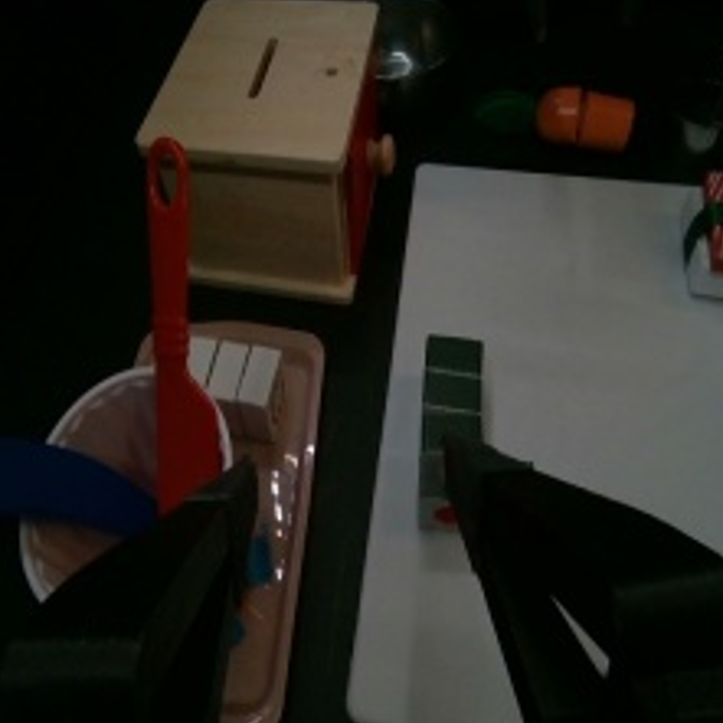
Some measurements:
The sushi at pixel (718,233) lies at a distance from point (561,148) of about 14.8 centimetres.
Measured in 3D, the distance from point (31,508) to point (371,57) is 32.7 centimetres.
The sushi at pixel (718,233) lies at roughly 38.6 centimetres from the camera.
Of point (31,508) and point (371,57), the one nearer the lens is point (31,508).
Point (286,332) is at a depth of 39.7 centimetres.
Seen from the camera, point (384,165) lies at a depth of 41.0 centimetres.
